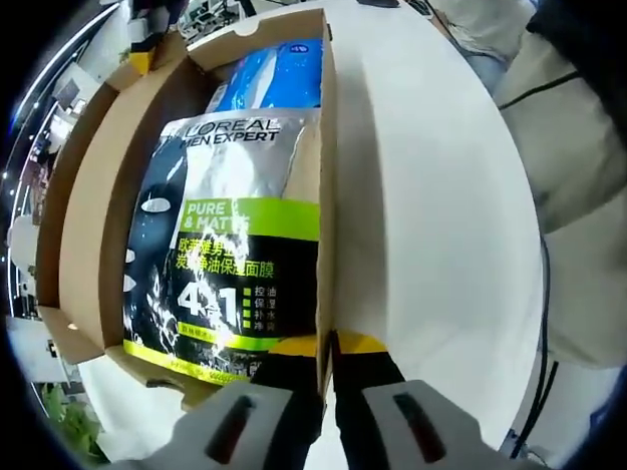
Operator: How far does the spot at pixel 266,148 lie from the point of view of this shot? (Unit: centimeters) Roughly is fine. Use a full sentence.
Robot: The distance between the lens and the spot at pixel 266,148 is 10 centimeters.
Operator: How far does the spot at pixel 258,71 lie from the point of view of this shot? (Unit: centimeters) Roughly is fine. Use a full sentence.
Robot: The distance between the lens and the spot at pixel 258,71 is 13 centimeters.
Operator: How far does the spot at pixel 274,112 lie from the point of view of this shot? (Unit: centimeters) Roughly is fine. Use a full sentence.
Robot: The distance between the lens and the spot at pixel 274,112 is 11 centimeters.
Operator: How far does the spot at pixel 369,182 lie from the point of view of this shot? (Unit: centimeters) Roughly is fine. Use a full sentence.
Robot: The distance between the lens and the spot at pixel 369,182 is 15 centimeters.
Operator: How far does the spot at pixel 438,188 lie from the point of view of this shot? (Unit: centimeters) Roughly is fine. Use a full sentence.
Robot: The distance between the lens and the spot at pixel 438,188 is 14 centimeters.
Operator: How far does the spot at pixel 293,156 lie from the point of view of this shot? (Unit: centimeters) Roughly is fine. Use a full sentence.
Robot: The distance between the lens and the spot at pixel 293,156 is 10 centimeters.
